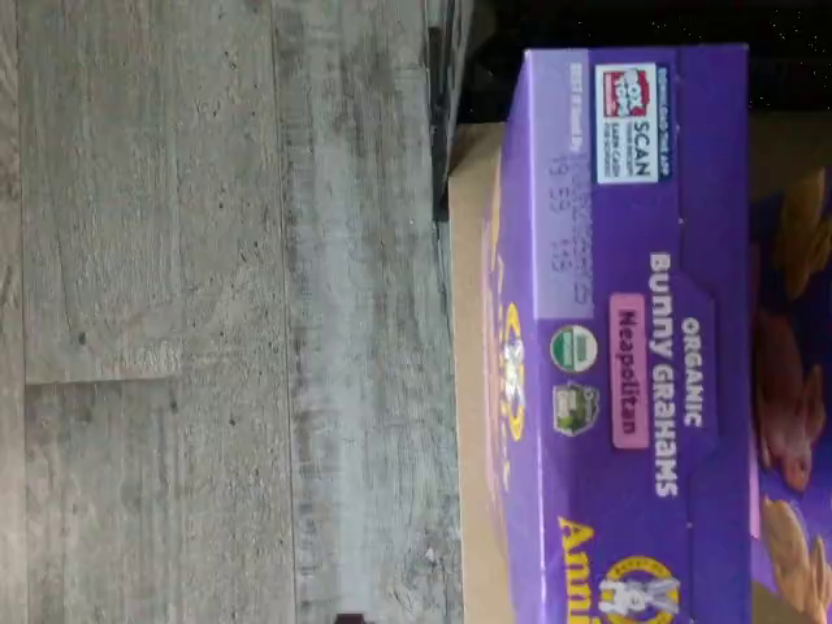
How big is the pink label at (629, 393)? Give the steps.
Real size ≈ 3.2 cm
Endpoints: (627, 294), (631, 448)
Size in the image = √((631 - 627)² + (448 - 294)²) = 154 px
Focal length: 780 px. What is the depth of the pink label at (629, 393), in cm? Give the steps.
Depth = focal length × real size / size in the image = 780 × 3.2 / 154 = 16.2 cm
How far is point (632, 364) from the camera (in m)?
0.161
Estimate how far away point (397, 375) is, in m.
0.434
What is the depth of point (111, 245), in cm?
43.3
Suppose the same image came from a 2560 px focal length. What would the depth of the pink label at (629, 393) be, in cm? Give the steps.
Depth = focal length × real size / size in the image = 2560 × 3.2 / 154 = 53.2 cm
